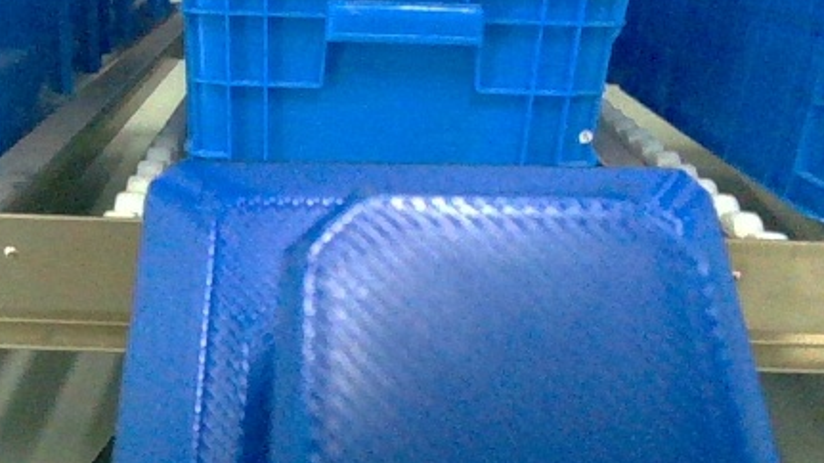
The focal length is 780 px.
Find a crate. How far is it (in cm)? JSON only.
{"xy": [396, 50], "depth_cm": 52.7}
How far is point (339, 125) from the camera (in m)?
0.552
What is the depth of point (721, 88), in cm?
69.1
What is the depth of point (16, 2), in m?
0.639
